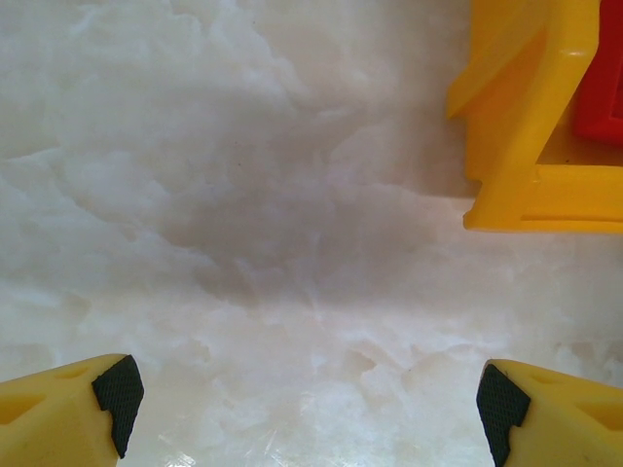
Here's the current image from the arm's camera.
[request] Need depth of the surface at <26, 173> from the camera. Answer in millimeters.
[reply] The surface at <26, 173> sits about 163 millimeters away.
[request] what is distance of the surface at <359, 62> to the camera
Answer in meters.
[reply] 0.171 meters from the camera.
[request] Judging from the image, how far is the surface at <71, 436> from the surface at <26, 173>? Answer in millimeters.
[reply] Around 137 millimeters, point to point.
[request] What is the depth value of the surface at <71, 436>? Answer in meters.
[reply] 0.070 meters.
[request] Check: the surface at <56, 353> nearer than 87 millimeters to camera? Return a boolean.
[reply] false
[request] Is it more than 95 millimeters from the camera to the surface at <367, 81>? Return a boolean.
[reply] true
